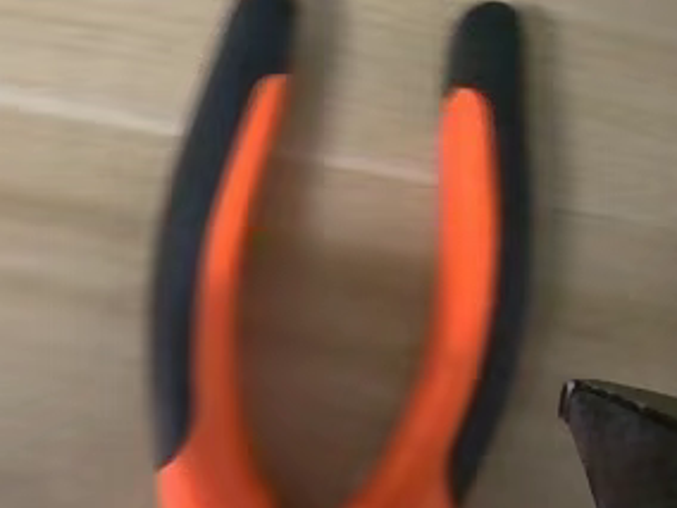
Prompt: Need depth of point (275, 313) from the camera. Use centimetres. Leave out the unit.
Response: 15.9

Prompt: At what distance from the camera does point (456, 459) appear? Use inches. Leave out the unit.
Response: 5.6

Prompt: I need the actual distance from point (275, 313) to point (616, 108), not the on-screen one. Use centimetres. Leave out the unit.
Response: 7.1

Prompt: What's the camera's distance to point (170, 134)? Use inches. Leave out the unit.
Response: 6.6

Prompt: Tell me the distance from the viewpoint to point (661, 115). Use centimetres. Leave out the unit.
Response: 17.9

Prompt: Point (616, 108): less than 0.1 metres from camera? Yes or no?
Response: No.

